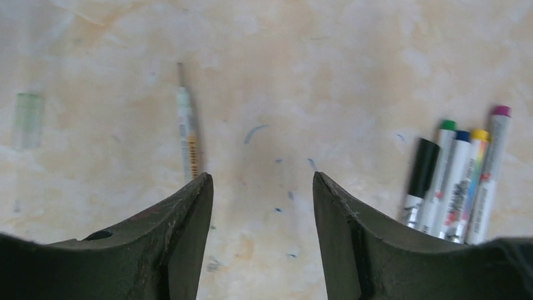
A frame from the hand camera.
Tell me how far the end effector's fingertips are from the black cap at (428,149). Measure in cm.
12.8cm.

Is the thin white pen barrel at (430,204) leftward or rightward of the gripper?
Right.

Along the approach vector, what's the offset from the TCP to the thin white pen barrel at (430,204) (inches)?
0.6in.

